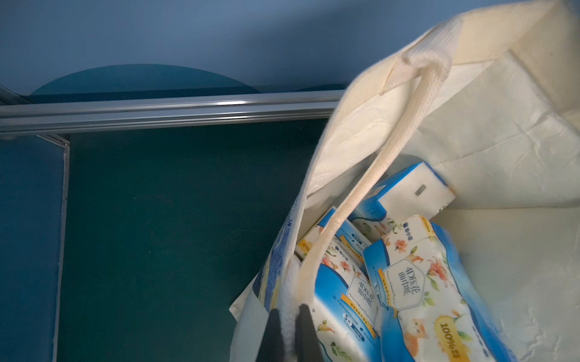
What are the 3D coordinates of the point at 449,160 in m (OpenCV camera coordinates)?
(0.178, -0.028, 0.221)

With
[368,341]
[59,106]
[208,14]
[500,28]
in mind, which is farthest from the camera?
[59,106]

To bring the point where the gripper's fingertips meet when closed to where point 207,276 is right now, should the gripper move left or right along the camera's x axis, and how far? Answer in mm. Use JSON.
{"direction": "left", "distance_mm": 136}

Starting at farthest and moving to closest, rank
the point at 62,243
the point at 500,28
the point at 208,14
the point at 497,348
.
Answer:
1. the point at 62,243
2. the point at 208,14
3. the point at 497,348
4. the point at 500,28

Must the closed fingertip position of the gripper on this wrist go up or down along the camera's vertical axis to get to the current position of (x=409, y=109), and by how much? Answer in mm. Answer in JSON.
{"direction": "up", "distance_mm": 95}

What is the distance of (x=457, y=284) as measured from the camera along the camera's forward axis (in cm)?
18.2

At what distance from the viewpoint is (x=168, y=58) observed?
28.8cm

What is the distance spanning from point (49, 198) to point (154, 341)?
0.955 feet

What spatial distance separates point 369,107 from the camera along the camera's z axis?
12.9 centimetres

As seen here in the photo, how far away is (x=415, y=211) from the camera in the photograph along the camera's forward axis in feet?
0.816

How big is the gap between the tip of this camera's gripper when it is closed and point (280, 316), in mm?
16

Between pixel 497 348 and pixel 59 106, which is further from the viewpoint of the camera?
pixel 59 106

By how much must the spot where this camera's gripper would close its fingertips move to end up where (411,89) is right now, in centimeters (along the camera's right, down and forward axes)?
(7.6, -10.6, 2.8)

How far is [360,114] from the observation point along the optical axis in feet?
0.433

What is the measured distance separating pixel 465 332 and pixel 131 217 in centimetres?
46.3

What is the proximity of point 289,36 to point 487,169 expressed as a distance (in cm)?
26.7

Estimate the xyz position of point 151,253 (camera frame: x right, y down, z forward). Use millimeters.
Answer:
(-234, 107, 350)

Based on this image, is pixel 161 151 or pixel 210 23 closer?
pixel 210 23

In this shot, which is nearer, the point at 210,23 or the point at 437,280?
the point at 437,280

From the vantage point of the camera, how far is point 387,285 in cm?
21.7

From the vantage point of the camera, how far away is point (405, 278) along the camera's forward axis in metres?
0.205

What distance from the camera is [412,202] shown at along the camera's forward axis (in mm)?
249

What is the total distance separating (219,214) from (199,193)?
5.1cm

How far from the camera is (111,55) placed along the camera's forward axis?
273mm

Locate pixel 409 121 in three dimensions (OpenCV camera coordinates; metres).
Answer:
(0.074, -0.037, 0.122)

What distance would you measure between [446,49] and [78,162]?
0.531 m

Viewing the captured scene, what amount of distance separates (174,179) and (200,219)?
0.085 m
